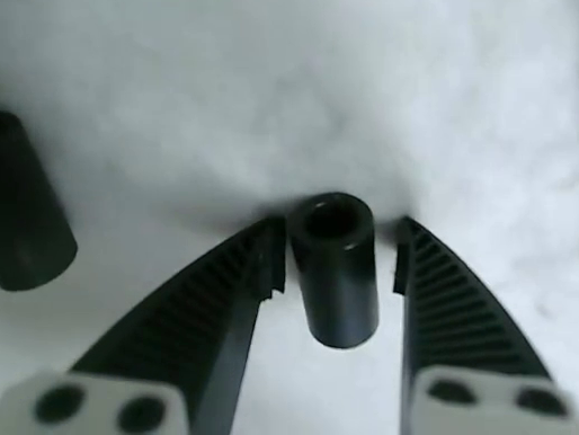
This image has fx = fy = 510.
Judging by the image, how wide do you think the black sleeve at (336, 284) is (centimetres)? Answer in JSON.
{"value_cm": 2}

